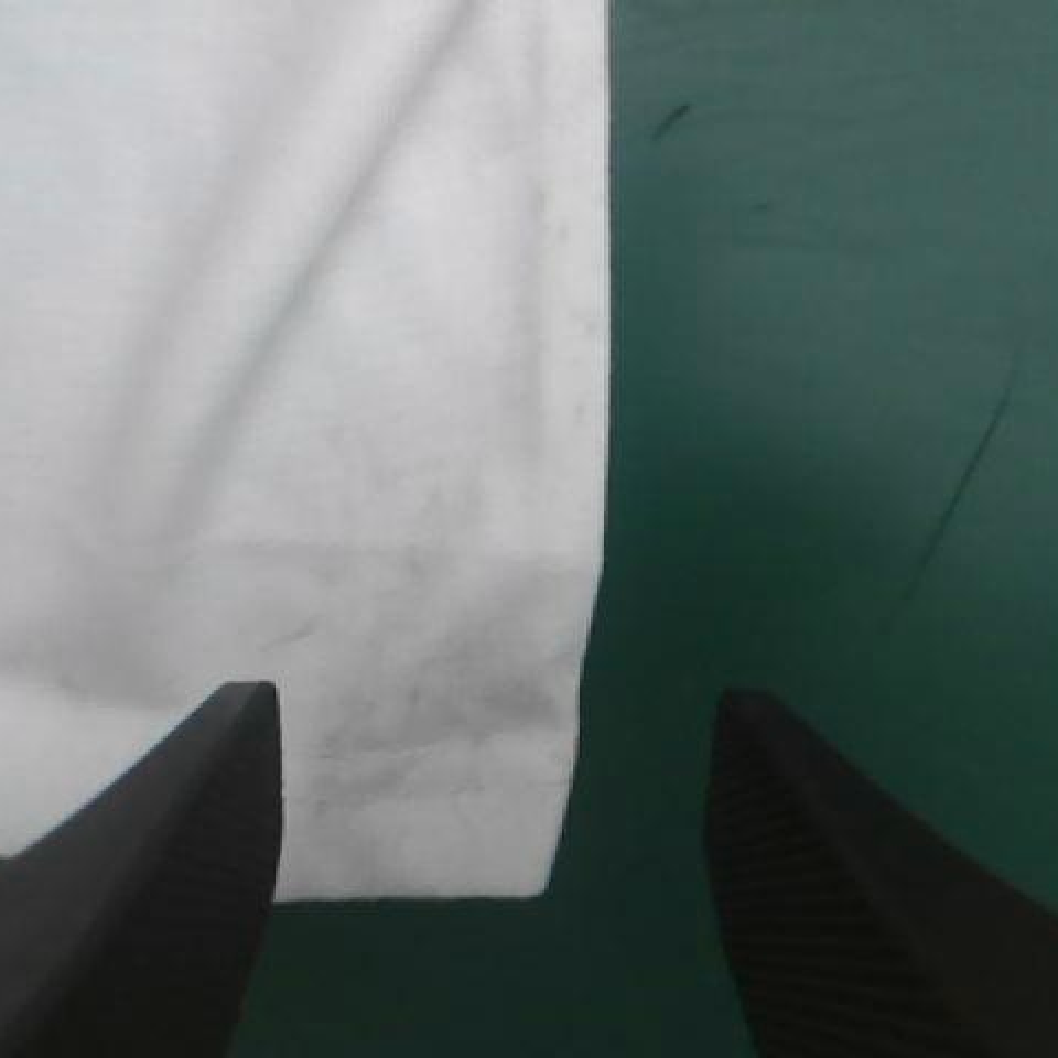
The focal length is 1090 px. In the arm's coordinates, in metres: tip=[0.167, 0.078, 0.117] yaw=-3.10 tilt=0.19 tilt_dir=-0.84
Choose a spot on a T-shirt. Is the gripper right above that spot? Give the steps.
T-shirt: pixel (179, 397)
Going straight down, the gripper lands at: (525, 633)
Gap right in the image ≈ -0.052 m
Gap up in the image ≈ 0.034 m
Image right, in the arm's axes = (cos(yaw), sin(yaw)) = (cos(-3.10), sin(-3.10)) = (-0.999, -0.042)
Image up, in the arm's axes = (-sin(yaw), cos(yaw)) = (0.042, -0.999)
Move = gap right · image right + gap up · image up = -0.052 · (-0.999, -0.042) + 0.034 · (0.042, -0.999) = (0.053, -0.032) m
Goal = tip + move = (0.167, 0.078) + (0.053, -0.032) = (0.220, 0.046) m
Distance to move = √(0.053² + (-0.032)²) = 0.062 m
Lined up (within 0.02 m)? 0.062 ≥ 0.02, so no
